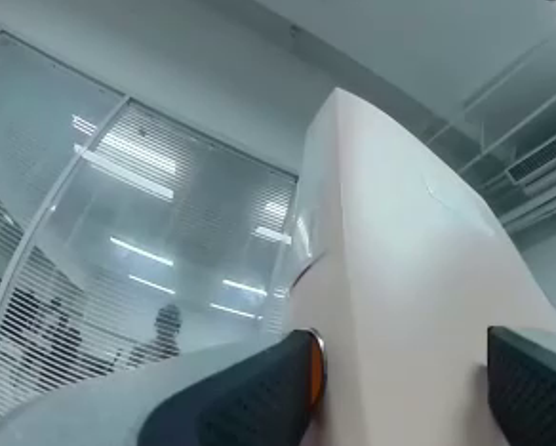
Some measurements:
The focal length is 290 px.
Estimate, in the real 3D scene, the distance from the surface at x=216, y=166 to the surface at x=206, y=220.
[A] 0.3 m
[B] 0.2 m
[A]

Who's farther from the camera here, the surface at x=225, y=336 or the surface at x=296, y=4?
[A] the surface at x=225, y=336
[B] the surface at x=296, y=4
[B]

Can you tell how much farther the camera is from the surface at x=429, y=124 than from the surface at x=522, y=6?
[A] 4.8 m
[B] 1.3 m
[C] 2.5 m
[B]

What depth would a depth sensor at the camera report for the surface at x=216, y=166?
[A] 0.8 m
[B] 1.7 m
[B]

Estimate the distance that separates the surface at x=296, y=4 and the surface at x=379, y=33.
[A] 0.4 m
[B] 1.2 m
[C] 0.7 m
[C]

